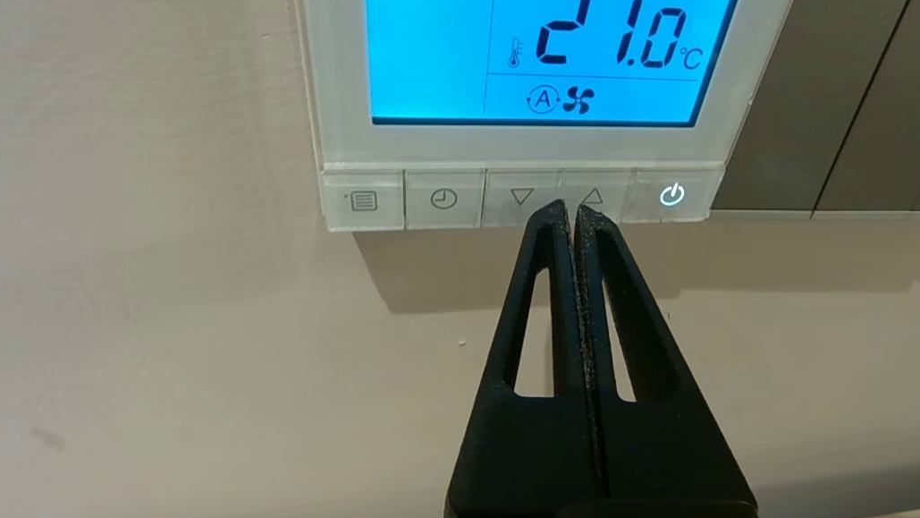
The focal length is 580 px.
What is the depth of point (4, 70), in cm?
10.5
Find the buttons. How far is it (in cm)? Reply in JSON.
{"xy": [444, 199], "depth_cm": 11.9}
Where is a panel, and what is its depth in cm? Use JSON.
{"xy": [335, 46], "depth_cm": 9.6}
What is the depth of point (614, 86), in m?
0.110
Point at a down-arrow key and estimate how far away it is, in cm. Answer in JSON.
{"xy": [522, 197], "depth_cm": 12.2}
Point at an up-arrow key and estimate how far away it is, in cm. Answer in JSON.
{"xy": [594, 197], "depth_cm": 12.5}
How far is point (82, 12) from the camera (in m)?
0.102
